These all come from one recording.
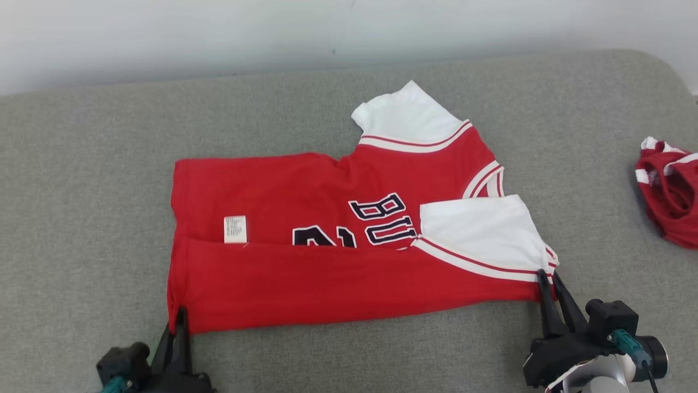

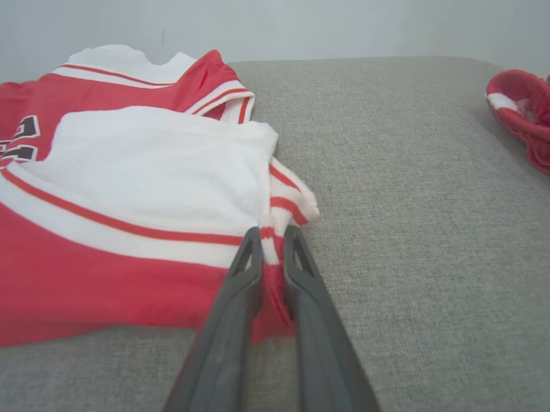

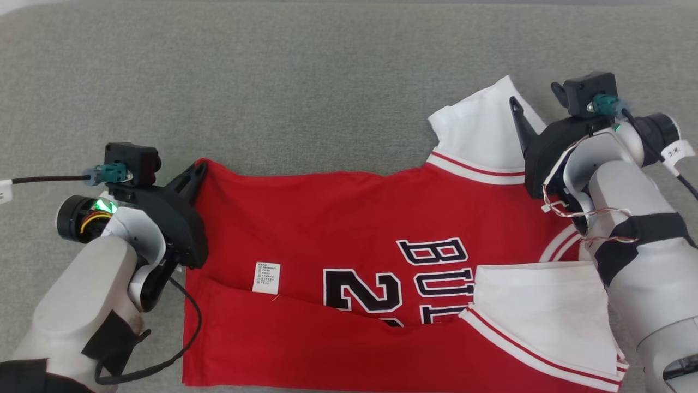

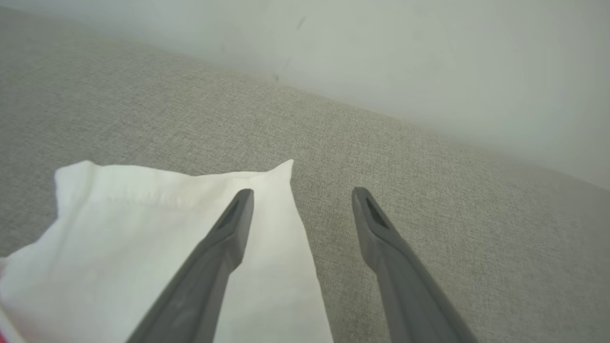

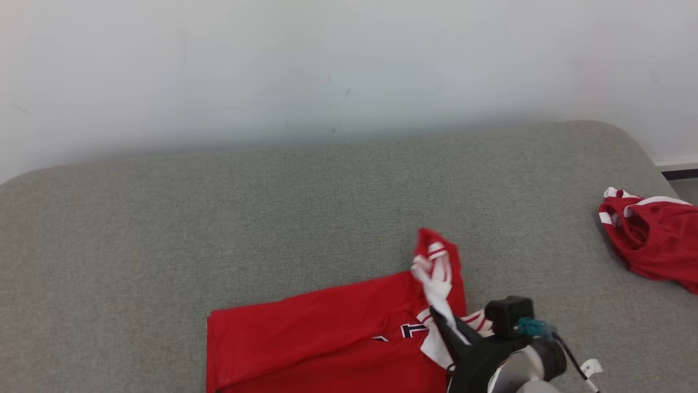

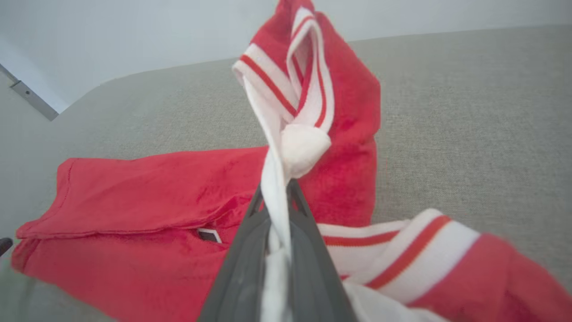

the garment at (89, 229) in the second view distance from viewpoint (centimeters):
12.9
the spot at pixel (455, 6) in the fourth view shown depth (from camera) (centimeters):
28.2
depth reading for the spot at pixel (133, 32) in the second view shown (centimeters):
49.0
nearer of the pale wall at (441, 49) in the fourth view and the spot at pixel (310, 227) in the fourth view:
spot at pixel (310, 227) in the fourth view
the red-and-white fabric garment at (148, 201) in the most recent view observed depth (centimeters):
19.9
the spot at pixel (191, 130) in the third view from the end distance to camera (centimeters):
17.2
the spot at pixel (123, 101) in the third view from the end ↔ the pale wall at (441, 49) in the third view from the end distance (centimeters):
34.7
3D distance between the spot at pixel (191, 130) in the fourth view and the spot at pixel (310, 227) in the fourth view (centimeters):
10.6
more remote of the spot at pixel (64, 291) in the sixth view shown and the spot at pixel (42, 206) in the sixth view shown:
spot at pixel (42, 206) in the sixth view shown
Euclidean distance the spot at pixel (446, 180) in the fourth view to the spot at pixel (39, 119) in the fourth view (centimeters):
27.9
